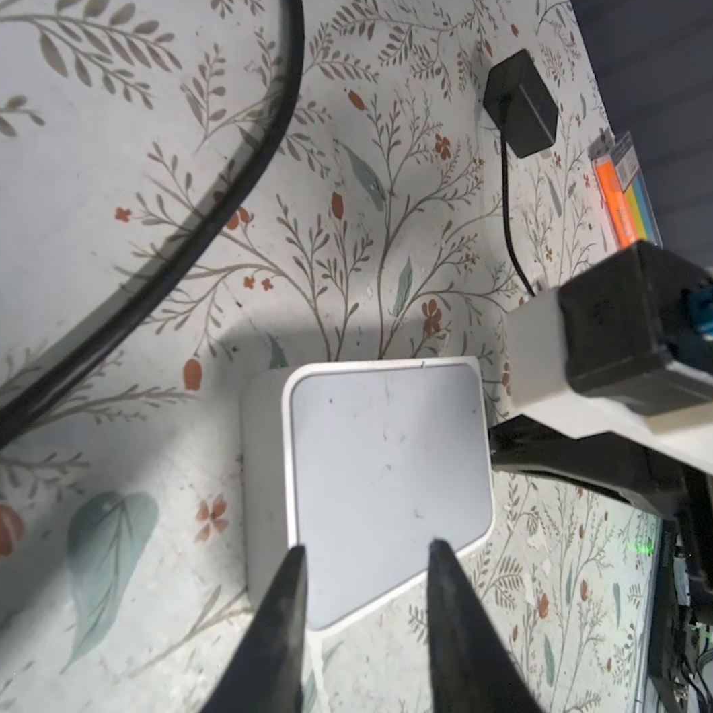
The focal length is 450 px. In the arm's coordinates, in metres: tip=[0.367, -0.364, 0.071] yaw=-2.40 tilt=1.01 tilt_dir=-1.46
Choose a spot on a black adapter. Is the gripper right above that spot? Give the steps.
Black adapter: at (522, 109)
Where the gripper would land: (242, 540)
Gap right in the image ≈ 0.160 m
Gap up in the image ≈ 0.210 m
Image right, in the arm's axes = (cos(yaw), sin(yaw)) = (cos(-2.40), sin(-2.40)) = (-0.737, -0.675)
Image up, in the arm's axes = (-sin(yaw), cos(yaw)) = (0.675, -0.737)
Move = gap right * image right + gap up * image up = 0.160 * (-0.737, -0.675) + 0.210 * (0.675, -0.737) = (0.024, -0.263) m
Goal = tip + move = (0.367, -0.364) + (0.024, -0.263) = (0.391, -0.627) m
Distance to move = sqrt(0.024^2 + (-0.263)^2) = 0.264 m
Lined up (within 0.02 m)? 0.264 >= 0.02, so no
